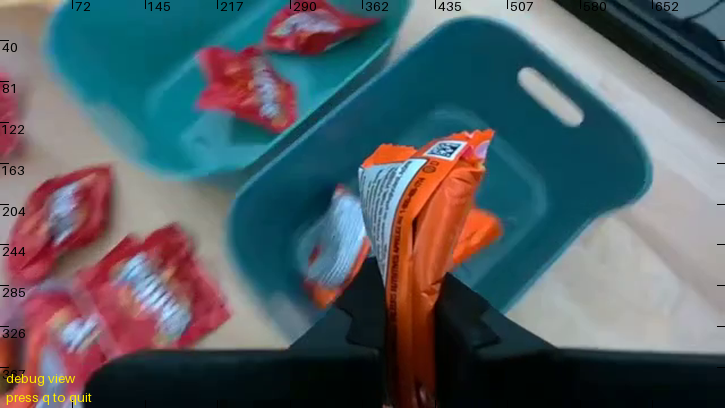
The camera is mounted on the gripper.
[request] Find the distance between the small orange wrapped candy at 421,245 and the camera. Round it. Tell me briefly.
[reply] 8 cm.
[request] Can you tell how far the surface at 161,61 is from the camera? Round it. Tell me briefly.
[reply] Around 27 cm.
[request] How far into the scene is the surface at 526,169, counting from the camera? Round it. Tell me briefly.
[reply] The camera is 26 cm from the surface at 526,169.
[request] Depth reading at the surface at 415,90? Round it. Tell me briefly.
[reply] I'd say 24 cm.
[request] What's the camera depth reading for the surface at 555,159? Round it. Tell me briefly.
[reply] About 24 cm.
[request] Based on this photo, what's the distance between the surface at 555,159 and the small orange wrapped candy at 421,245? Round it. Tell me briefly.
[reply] About 21 cm, straight-line.
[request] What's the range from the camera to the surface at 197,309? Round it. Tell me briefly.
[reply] The depth is 24 cm.
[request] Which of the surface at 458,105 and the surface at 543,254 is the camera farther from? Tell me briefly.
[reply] the surface at 458,105
